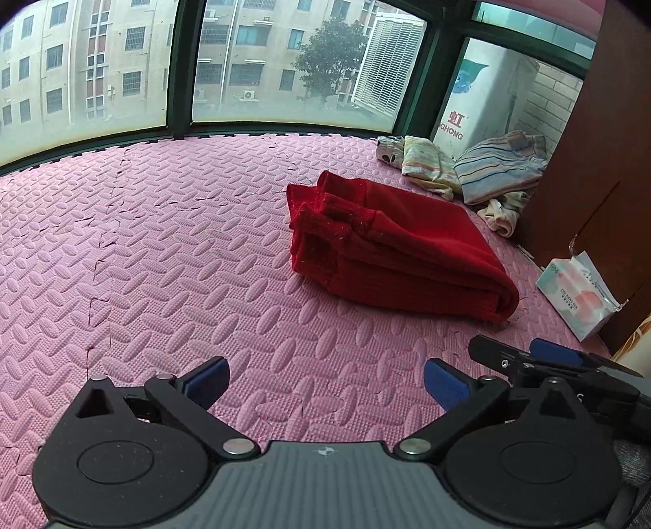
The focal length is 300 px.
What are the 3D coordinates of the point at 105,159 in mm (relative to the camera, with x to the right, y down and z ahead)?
(-405, -233, 405)

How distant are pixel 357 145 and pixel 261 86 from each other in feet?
0.874

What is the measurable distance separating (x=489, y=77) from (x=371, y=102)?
459mm

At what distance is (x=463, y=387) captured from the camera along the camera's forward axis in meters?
0.093

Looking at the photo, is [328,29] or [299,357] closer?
[299,357]

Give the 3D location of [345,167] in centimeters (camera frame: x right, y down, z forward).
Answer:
(3.3, -22.1, 53.3)

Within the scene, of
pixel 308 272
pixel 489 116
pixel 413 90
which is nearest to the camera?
pixel 308 272

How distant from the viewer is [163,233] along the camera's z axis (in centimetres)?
30.0

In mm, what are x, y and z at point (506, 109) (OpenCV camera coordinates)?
(630, -625, 792)

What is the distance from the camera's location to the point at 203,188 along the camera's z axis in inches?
15.13

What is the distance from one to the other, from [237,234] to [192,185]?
14.2 centimetres

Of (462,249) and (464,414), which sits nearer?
(464,414)

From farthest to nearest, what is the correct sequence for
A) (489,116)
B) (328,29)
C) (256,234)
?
(489,116), (328,29), (256,234)

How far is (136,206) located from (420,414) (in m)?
0.398

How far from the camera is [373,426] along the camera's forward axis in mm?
198

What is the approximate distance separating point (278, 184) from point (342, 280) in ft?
0.779

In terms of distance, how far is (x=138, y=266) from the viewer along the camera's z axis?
0.258m

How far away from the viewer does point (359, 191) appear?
0.937ft

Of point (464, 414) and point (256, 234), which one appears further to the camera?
point (256, 234)

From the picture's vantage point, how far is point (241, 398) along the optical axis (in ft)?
0.640

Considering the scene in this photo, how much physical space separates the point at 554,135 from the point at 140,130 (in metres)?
1.355

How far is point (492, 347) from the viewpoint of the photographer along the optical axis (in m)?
0.177

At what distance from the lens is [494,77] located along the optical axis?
698mm
